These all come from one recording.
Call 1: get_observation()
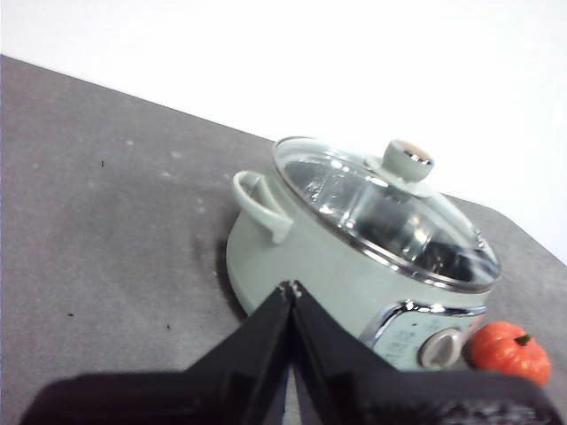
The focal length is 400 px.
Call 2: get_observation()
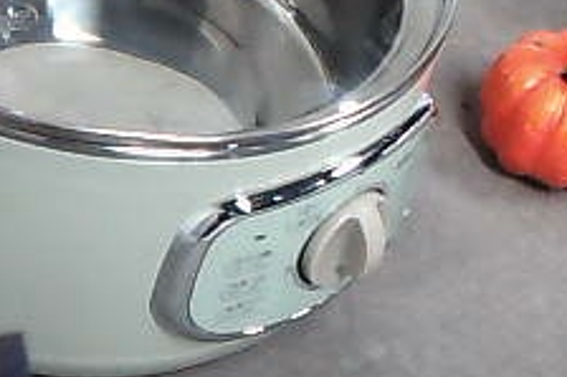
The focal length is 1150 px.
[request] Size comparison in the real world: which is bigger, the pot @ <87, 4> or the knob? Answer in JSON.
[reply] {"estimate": "pot"}
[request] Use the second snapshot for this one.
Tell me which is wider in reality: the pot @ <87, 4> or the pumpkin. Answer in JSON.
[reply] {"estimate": "pot"}
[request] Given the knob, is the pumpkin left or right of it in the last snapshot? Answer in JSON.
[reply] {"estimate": "right"}
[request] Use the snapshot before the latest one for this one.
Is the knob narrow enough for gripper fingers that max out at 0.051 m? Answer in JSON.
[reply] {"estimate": true}
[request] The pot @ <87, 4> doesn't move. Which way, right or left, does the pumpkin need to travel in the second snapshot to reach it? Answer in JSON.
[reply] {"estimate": "left"}
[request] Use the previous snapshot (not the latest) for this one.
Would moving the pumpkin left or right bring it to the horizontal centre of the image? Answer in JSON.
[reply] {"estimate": "left"}
